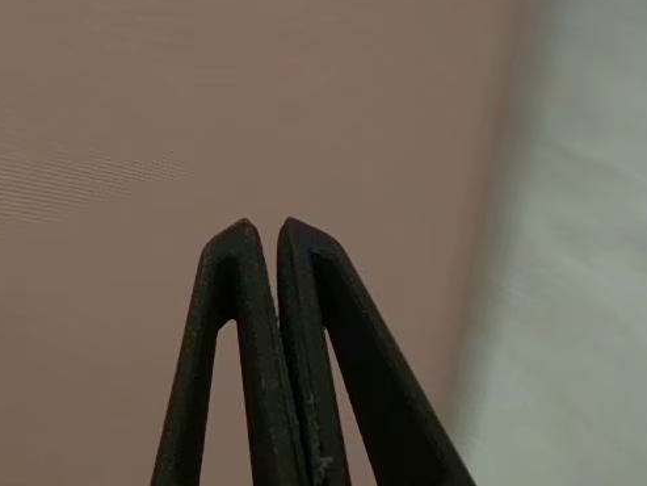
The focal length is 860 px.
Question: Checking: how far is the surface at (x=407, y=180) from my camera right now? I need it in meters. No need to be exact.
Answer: Approximately 0.67 meters.

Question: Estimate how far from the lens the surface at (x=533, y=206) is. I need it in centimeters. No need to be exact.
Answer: That's 94 centimeters.

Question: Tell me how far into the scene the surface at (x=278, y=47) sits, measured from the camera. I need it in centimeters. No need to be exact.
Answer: I'd say 48 centimeters.

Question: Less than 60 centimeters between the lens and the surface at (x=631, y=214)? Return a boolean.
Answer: false

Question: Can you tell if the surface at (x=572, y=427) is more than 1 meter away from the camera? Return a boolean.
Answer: false

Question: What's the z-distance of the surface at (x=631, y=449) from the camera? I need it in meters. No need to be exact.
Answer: It's about 0.77 meters away.

